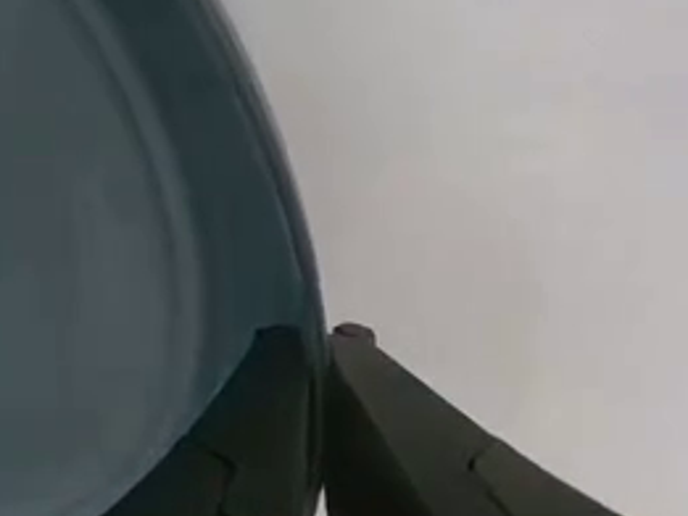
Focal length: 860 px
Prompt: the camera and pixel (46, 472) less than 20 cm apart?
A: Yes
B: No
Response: A: Yes

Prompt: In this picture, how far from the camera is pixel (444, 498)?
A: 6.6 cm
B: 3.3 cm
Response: A: 6.6 cm

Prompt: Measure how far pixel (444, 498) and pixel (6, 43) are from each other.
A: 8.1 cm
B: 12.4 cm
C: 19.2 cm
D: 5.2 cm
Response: A: 8.1 cm

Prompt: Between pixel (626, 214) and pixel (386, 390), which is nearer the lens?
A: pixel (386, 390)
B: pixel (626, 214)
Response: A: pixel (386, 390)

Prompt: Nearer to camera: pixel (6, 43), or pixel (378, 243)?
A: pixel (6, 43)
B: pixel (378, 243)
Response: A: pixel (6, 43)

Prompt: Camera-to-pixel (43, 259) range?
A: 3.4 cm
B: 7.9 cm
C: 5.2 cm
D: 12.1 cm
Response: D: 12.1 cm

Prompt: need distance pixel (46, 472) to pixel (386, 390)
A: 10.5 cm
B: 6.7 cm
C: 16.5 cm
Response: B: 6.7 cm

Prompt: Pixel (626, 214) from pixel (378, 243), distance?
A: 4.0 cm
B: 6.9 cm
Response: B: 6.9 cm

